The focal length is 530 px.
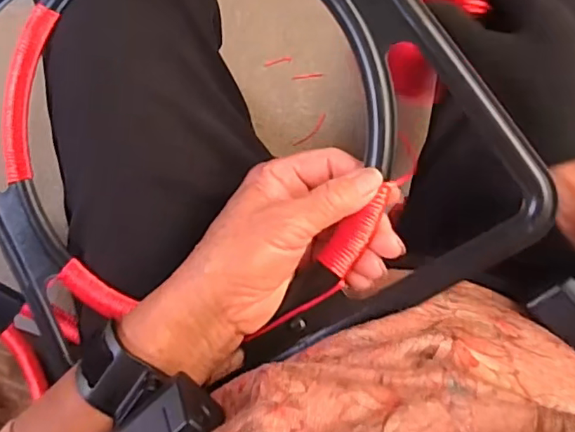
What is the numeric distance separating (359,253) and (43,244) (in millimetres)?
228

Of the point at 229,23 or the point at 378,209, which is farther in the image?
the point at 229,23

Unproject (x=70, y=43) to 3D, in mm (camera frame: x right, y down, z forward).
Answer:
(-156, -122, 349)

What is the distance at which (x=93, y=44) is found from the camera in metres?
0.35

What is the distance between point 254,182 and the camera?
0.32m

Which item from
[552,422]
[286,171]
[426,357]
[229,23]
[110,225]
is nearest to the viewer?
[552,422]

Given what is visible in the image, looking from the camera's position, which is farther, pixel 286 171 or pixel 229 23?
pixel 229 23

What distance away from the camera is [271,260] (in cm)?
29.2

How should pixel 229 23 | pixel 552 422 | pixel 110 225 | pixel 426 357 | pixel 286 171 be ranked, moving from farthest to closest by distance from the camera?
pixel 229 23, pixel 110 225, pixel 286 171, pixel 426 357, pixel 552 422

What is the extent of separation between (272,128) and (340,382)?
0.61 m

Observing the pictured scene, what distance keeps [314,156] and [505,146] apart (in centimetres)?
10.4

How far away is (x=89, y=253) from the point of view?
1.202 ft

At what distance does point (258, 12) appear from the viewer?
80.5 cm

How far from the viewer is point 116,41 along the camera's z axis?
1.129ft

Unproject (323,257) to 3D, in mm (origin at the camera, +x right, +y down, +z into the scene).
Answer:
(19, 22, 326)

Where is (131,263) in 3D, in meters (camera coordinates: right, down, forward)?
(-0.107, 0.030, 0.360)

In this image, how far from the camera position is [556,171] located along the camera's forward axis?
1.032 ft

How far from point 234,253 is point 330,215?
56 millimetres

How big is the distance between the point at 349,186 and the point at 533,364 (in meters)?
0.12

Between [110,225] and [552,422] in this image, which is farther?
[110,225]

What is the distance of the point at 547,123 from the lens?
1.021 feet

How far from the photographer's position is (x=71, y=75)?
0.35m

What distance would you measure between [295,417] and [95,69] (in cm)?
25.2
